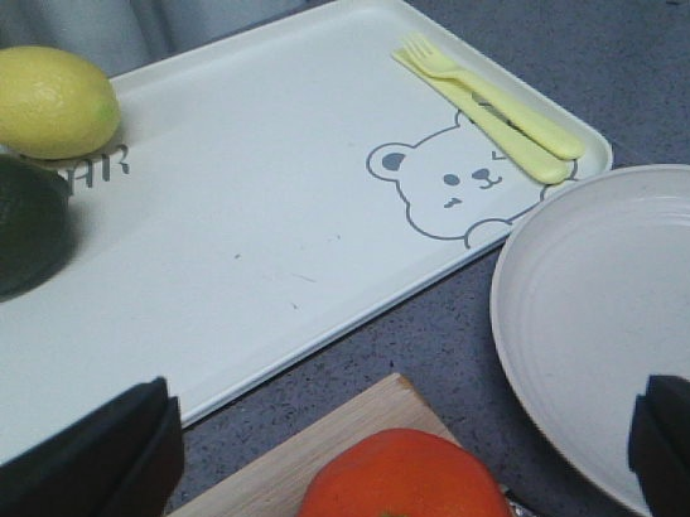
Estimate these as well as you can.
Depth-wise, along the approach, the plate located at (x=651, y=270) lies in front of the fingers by 0.197m.
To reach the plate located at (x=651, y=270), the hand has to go right.
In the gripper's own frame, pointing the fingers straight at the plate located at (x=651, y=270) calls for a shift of 0.128m right and 0.036m down.
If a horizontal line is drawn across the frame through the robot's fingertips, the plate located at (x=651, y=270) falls above it.
